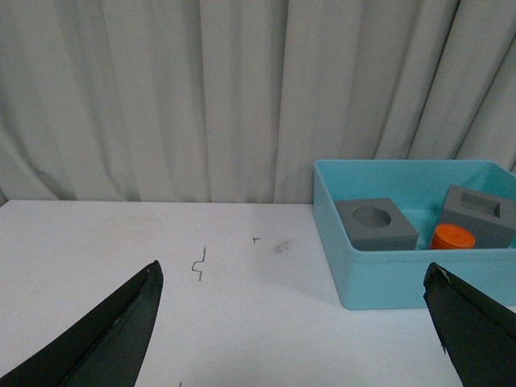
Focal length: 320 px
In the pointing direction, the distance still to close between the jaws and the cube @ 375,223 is 11.2in.
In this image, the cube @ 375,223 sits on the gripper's right.
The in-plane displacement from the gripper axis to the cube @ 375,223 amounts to 5.9in to the right and 7.0in down.
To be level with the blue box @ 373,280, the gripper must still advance 7.6in.
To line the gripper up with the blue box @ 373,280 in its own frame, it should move 4.8in to the right and 7.6in down.
